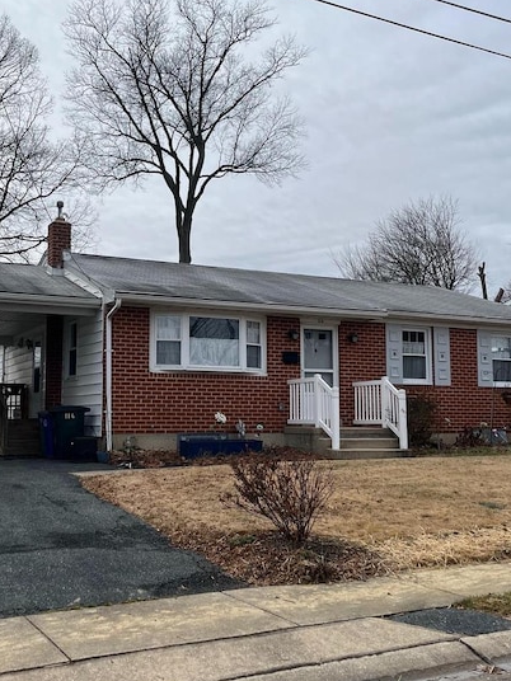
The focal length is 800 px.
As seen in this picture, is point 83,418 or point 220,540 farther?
point 83,418

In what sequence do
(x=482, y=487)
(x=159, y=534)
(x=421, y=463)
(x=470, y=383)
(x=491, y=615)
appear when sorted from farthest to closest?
(x=470, y=383), (x=421, y=463), (x=482, y=487), (x=159, y=534), (x=491, y=615)

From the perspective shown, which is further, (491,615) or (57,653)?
(491,615)

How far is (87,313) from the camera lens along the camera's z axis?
49.3 feet

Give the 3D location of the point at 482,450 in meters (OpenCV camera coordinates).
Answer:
(4.85, 2.36, 17.60)

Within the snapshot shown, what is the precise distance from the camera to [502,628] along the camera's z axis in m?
5.69

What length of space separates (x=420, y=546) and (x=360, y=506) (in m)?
1.79

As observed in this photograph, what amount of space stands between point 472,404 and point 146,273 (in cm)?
818

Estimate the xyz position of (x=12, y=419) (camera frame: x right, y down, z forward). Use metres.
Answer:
(-5.25, 1.71, 16.90)

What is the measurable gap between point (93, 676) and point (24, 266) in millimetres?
15246

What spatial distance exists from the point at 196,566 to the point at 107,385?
765cm

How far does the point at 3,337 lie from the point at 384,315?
31.5ft

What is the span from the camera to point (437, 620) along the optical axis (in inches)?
229

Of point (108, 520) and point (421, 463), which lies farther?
point (421, 463)

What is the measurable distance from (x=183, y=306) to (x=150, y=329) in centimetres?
76

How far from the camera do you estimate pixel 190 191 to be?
112ft

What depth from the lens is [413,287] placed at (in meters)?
24.4

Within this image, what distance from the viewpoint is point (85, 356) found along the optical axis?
15.5 m

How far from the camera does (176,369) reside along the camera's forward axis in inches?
597

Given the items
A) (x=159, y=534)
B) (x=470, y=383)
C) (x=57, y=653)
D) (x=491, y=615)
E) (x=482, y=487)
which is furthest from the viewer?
(x=470, y=383)

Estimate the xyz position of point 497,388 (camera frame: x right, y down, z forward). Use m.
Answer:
(5.80, 1.15, 19.74)

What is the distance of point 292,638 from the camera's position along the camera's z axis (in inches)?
207

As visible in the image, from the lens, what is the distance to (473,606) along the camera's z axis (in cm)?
619
